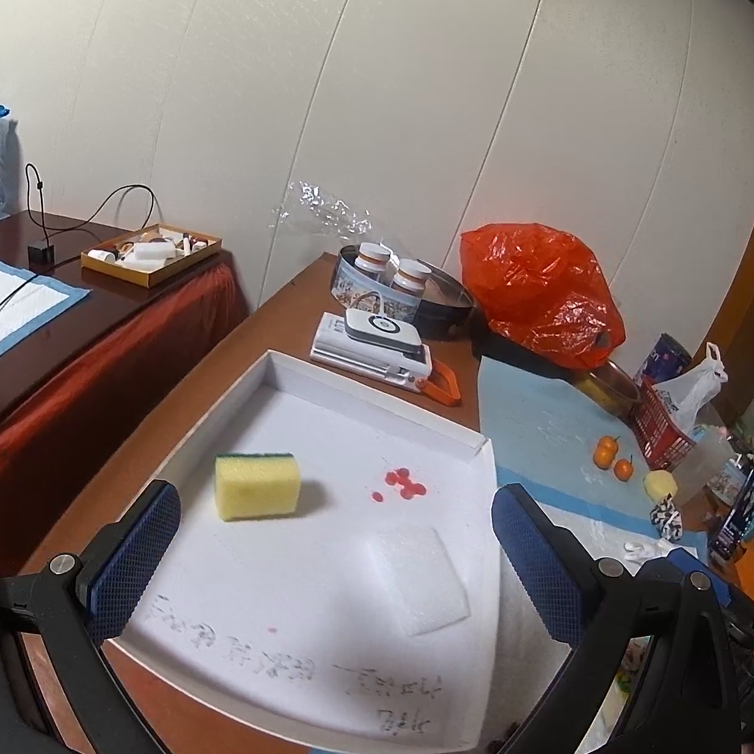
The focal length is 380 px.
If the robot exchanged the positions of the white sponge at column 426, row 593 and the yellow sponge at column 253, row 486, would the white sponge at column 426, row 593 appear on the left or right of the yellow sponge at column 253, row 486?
Left.
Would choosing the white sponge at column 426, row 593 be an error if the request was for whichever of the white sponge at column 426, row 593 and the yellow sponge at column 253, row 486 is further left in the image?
Yes.
